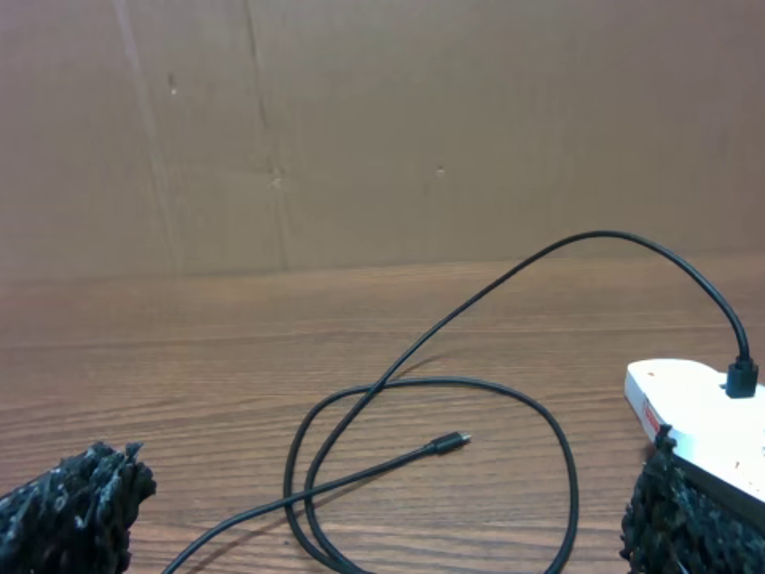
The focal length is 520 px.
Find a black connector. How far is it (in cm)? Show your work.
Pixel: (741, 373)
Edges: (739, 397), (745, 359)
Apparent size = √((745 − 739)² + (397 − 359)²) = 38 px
Real size ≈ 2.2 cm
Depth = focal length × real size ÷ apparent size = 520 × 2.2 ÷ 38 = 30.1 cm
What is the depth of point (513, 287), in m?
0.561
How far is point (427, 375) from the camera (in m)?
0.432
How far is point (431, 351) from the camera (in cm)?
46.1
